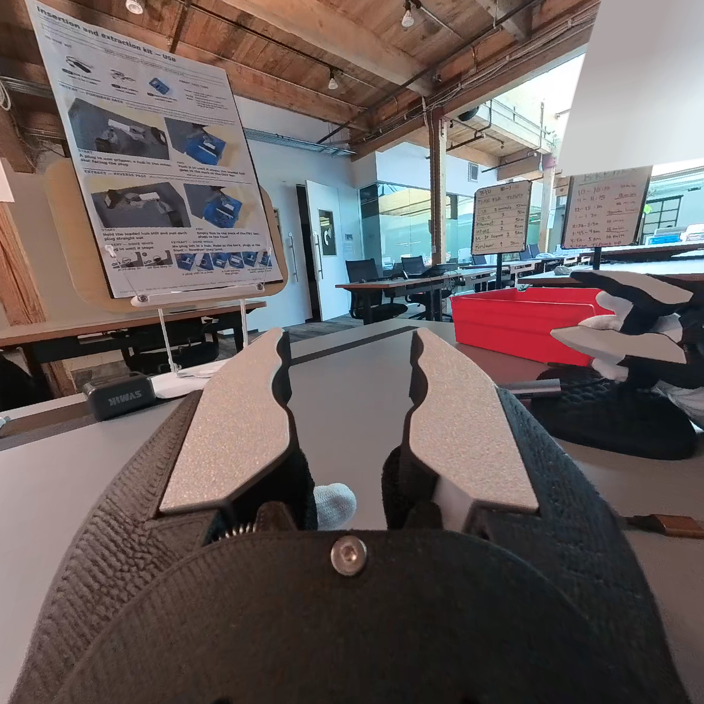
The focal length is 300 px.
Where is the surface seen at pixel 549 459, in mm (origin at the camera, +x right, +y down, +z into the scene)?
(46, 25, 69)

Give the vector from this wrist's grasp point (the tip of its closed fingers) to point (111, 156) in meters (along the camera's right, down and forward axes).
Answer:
(-0.377, -0.299, 0.321)

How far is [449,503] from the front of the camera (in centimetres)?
6.5

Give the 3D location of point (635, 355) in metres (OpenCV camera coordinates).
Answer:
(0.232, 0.003, 0.241)

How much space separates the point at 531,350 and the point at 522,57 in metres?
4.81

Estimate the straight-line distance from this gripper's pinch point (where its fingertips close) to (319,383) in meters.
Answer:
0.36

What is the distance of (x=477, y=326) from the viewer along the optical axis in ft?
1.95

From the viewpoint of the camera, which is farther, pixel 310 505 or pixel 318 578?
pixel 310 505

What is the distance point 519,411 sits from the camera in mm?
83

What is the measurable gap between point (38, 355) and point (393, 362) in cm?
161.1

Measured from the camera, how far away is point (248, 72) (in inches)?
147.65

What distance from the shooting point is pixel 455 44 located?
365.9 centimetres

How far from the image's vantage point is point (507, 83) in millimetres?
3597

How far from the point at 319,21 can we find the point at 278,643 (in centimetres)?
444.6

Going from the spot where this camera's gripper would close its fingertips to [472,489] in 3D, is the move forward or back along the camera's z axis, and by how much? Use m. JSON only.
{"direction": "back", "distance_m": 0.080}

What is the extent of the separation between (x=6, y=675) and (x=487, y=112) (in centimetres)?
680.6

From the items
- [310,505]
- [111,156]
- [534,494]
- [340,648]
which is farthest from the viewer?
[111,156]

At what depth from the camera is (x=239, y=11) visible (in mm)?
2947

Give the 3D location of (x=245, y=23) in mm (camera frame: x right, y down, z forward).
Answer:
(-1117, -3434, 3086)

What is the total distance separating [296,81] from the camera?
4087mm

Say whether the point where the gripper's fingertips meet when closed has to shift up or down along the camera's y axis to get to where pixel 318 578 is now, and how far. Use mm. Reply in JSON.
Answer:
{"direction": "down", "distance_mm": 45}

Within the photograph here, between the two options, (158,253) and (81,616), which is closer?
(81,616)

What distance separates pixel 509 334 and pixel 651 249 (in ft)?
8.32

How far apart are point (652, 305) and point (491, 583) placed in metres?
0.35

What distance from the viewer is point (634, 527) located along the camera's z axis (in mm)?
191

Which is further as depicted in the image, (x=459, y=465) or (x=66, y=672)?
(x=459, y=465)

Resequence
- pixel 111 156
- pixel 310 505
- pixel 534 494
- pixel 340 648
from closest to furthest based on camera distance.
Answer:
pixel 340 648 → pixel 534 494 → pixel 310 505 → pixel 111 156
